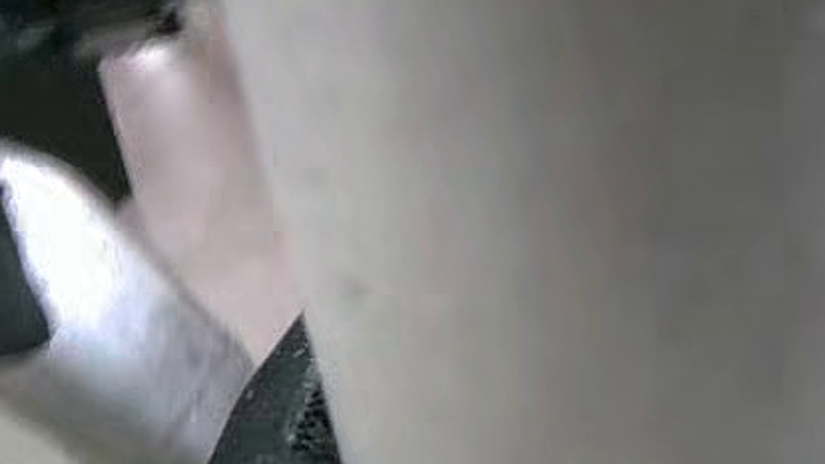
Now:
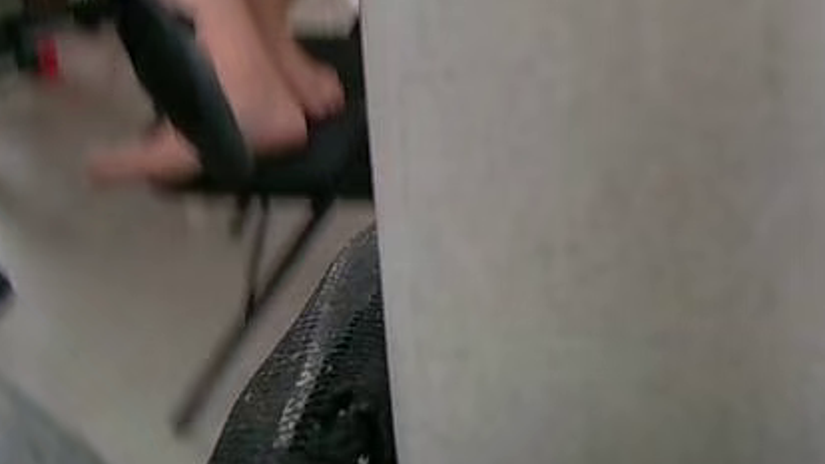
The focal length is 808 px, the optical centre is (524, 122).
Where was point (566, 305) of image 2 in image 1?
out of view
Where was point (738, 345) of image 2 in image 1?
out of view
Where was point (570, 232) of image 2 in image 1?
out of view
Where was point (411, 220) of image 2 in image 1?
moved
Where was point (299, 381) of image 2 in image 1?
on the gripper
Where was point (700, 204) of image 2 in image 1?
out of view
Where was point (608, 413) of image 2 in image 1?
out of view
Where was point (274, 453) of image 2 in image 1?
on the gripper
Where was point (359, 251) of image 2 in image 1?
on the gripper
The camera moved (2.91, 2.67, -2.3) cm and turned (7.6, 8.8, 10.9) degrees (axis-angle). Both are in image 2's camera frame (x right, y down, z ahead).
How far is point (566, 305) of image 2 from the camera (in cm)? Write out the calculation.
In image 1: out of view, so can't triangulate
Depth by eye ~ 5.3 cm
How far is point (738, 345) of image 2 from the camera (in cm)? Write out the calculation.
In image 1: out of view, so can't triangulate
Depth by eye ~ 5.3 cm
